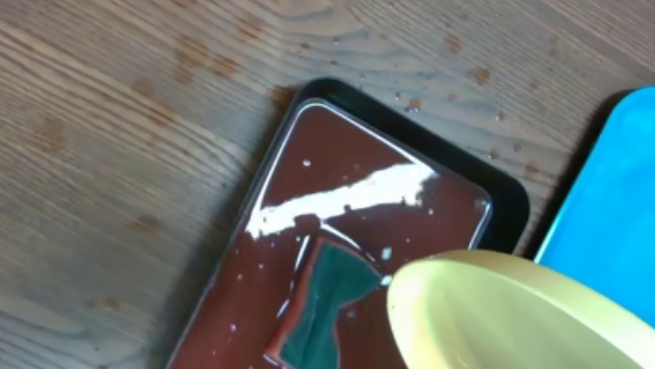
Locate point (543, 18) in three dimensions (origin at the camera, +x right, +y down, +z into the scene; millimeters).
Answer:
(167, -128, 431)

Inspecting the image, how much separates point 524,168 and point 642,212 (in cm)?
11.2

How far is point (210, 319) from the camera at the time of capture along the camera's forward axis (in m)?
0.365

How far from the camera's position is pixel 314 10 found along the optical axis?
0.389 m

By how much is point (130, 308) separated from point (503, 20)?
35.0 centimetres

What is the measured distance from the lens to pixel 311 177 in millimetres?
383

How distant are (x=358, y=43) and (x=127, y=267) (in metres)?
0.231

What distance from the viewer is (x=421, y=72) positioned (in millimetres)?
407

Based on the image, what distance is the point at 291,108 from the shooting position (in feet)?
1.235

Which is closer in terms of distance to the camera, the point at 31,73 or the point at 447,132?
the point at 31,73

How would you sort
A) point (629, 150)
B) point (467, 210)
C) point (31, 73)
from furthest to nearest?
point (629, 150) → point (467, 210) → point (31, 73)

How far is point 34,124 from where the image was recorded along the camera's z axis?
0.344 meters

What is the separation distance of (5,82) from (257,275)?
0.214 m

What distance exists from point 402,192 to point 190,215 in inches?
6.12

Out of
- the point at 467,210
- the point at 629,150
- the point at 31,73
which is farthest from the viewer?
the point at 629,150

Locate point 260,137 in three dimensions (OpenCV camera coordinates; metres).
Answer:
(-0.048, -0.033, 0.379)

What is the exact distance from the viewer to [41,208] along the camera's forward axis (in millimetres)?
344

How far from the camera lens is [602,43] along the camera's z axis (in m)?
0.442

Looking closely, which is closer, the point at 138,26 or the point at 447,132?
the point at 138,26

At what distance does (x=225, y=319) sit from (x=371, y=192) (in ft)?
0.460

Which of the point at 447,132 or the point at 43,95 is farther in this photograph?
the point at 447,132

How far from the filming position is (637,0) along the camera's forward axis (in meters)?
0.450

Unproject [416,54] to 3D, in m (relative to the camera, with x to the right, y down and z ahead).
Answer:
(0.066, -0.096, 0.407)
